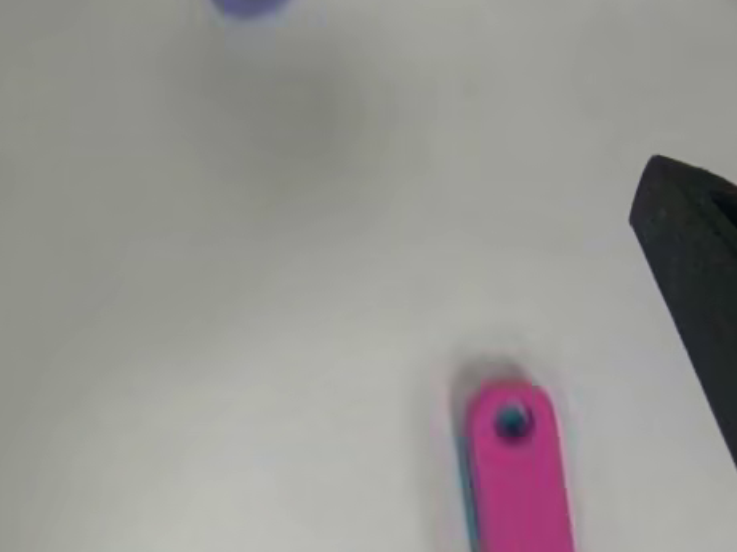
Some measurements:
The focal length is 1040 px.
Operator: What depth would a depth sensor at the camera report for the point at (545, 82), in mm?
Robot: Around 243 mm
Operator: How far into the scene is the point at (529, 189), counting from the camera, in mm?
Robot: Around 244 mm
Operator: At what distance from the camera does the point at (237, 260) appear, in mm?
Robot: Around 223 mm
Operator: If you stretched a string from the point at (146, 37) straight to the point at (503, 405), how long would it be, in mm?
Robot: Around 111 mm
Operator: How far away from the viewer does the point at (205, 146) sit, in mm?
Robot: Around 218 mm
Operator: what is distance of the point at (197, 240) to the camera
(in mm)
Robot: Around 219 mm
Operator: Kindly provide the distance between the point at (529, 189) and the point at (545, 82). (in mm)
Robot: Around 24 mm
